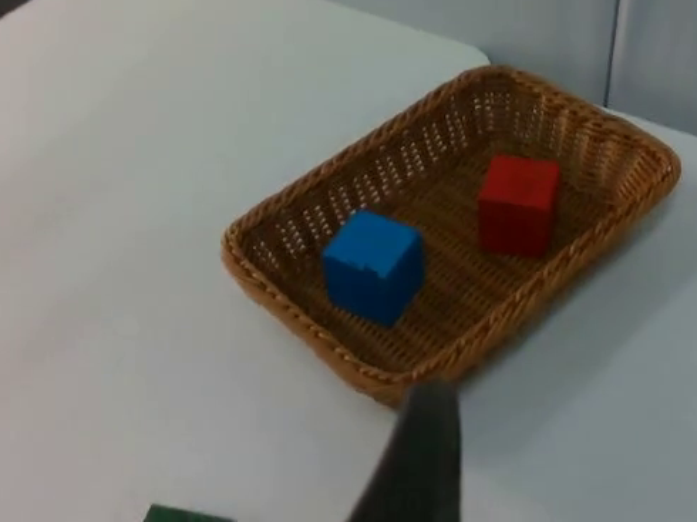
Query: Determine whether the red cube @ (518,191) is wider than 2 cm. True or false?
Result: true
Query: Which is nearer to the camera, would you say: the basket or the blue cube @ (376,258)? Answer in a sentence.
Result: The blue cube is closer.
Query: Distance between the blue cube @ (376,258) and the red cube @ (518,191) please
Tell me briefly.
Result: Just about 11.3 cm.
